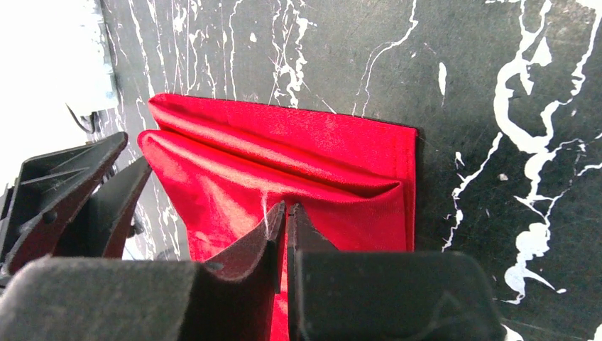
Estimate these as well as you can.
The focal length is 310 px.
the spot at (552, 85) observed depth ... 8.3 cm
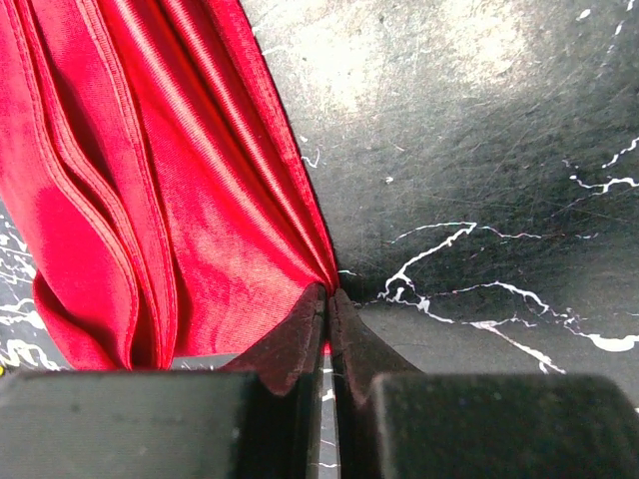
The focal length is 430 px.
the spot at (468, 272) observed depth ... 12.3 cm
